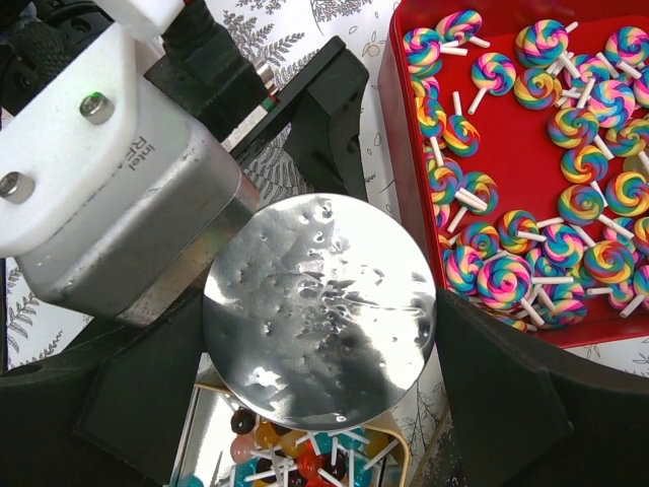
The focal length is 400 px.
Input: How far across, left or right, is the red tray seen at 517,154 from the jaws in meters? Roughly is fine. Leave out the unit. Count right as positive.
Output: +0.12
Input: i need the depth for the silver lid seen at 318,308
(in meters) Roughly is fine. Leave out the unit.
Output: 0.14
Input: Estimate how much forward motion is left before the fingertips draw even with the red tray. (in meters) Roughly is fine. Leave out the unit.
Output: 0.12
